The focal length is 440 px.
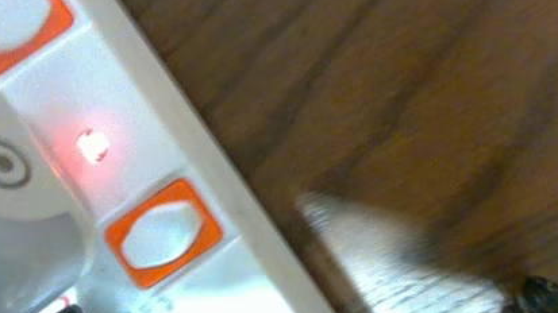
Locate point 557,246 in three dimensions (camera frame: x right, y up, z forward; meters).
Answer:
(0.059, -0.019, 0.092)

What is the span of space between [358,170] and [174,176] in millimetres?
41

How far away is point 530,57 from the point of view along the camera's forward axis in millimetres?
87

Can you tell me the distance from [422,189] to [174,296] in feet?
0.191

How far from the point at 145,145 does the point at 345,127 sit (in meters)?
0.044

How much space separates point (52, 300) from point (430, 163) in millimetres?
80

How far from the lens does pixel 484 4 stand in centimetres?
8.7

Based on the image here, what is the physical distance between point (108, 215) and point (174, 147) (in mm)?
20

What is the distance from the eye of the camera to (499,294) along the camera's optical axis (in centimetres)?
9.7

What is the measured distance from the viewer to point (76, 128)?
9.1 centimetres

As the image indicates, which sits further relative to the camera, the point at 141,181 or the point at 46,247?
the point at 141,181

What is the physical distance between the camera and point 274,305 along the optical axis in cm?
9.1

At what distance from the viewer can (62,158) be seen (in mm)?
90

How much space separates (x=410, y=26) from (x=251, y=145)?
1.74 inches

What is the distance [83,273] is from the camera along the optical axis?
0.081m

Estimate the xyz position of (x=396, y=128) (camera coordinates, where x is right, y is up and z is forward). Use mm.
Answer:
(26, 6, 96)

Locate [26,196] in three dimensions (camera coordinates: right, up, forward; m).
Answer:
(-0.041, -0.006, 0.071)

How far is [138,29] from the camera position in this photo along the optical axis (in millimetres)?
108

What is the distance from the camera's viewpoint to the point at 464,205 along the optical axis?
9.5 centimetres

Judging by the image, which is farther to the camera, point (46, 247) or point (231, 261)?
point (231, 261)

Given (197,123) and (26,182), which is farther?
(197,123)
